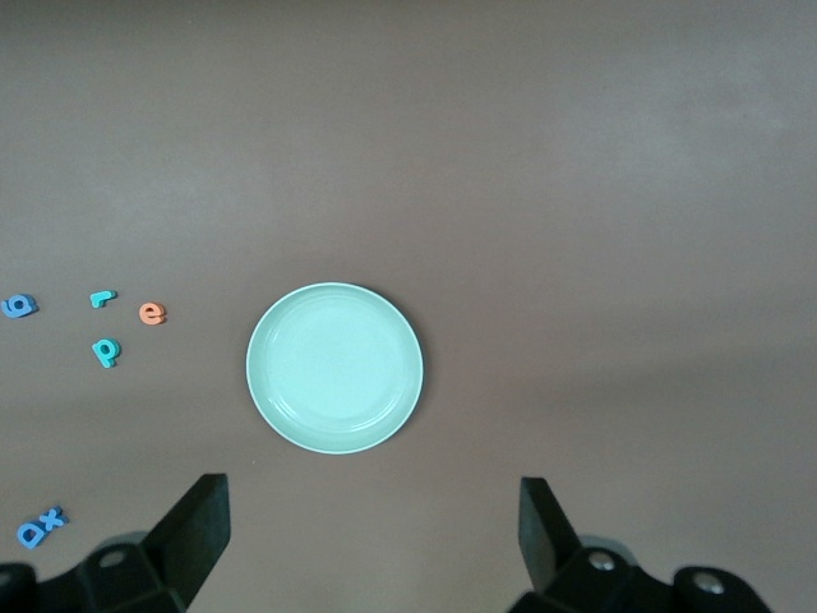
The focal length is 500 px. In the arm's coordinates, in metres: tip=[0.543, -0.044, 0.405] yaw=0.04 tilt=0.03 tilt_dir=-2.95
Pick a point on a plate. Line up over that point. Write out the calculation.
Plate: pixel (333, 354)
Where the gripper would land: (409, 317)
Gap right in the picture ~ -0.089 m
Gap up in the picture ~ -0.040 m
Picture right, in the arm's axes = (cos(yaw), sin(yaw)) = (cos(0.04), sin(0.04)) = (0.999, 0.040)
Picture up, in the arm's axes = (-sin(yaw), cos(yaw)) = (-0.040, 0.999)
Move = gap right * picture right + gap up * picture up = -0.089 * (0.999, 0.040) + (-0.040) * (-0.040, 0.999) = (-0.087, -0.044) m
Target = tip + move = (0.543, -0.044) + (-0.087, -0.044) = (0.456, -0.088) m
Distance to move = sqrt((-0.087)**2 + (-0.044)**2) = 0.097 m
Already lined up (within 0.02 m)? 0.097 >= 0.02, so no
